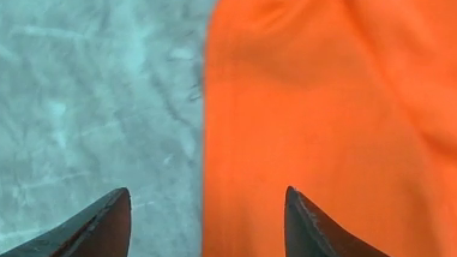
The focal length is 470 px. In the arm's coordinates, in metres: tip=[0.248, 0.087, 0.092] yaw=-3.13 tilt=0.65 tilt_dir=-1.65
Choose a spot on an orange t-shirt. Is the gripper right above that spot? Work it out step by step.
Orange t-shirt: at (419, 90)
Going straight down, the gripper lands at: (200, 142)
Gap right in the picture: about 0.107 m
Gap up in the picture: about 0.025 m
Picture right, in the arm's axes = (cos(yaw), sin(yaw)) = (cos(-3.13), sin(-3.13)) = (-1.000, -0.012)
Picture up, in the arm's axes = (-sin(yaw), cos(yaw)) = (0.012, -1.000)
Move = gap right * picture right + gap up * picture up = 0.107 * (-1.000, -0.012) + 0.025 * (0.012, -1.000) = (-0.107, -0.026) m
Target = tip + move = (0.248, 0.087) + (-0.107, -0.026) = (0.141, 0.061) m
Length of the move = sqrt((-0.107)^2 + (-0.026)^2) = 0.110 m
Lined up (within 0.02 m)? 0.110 >= 0.02, so no
